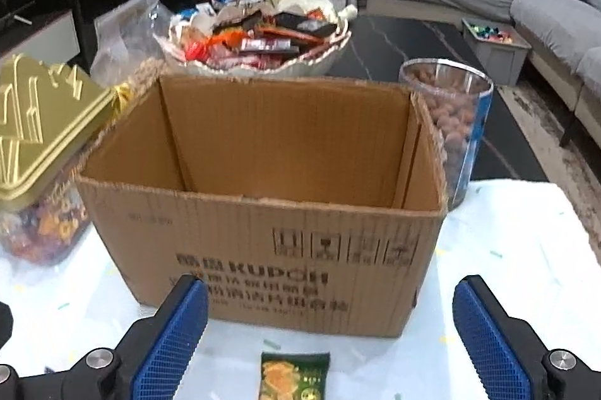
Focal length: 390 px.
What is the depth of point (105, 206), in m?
0.217
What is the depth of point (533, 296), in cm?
31.9
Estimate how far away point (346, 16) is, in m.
0.897
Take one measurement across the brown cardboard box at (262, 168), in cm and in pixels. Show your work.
Real span ~ 19.9 cm
Edges: (252, 324), (268, 79)
Apparent span = sqrt((268 - 252)**2 + (324 - 79)**2) = 246 px
